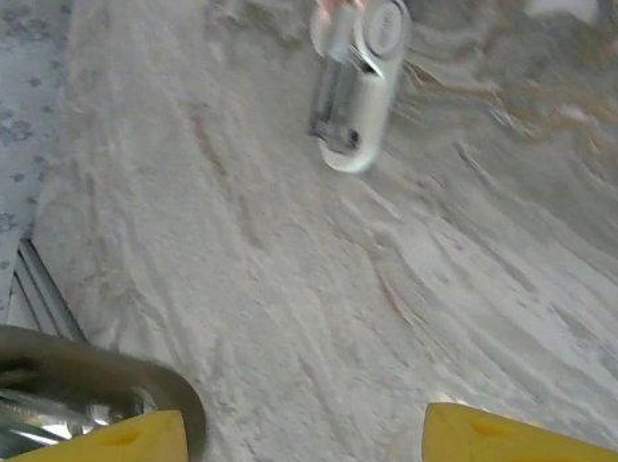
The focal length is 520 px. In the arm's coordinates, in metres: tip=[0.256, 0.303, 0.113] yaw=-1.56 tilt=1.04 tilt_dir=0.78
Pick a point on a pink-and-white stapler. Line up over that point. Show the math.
Pink-and-white stapler: pixel (357, 75)
Spot straight below the gripper: (544, 397)
Offset right in the image ≈ -0.049 m
Offset up in the image ≈ 0.119 m
Image right, in the arm's axes = (cos(yaw), sin(yaw)) = (cos(-1.56), sin(-1.56)) = (0.011, -1.000)
Image up, in the arm's axes = (-sin(yaw), cos(yaw)) = (1.000, 0.011)
Move = offset right × image right + offset up × image up = -0.049 × (0.011, -1.000) + 0.119 × (1.000, 0.011) = (0.118, 0.050) m
Target = tip + move = (0.256, 0.303) + (0.118, 0.050) = (0.374, 0.353) m
Length of the move = √(0.118² + 0.050²) = 0.128 m
Lined up already (within 0.02 m)? 0.128 ≥ 0.02, so no
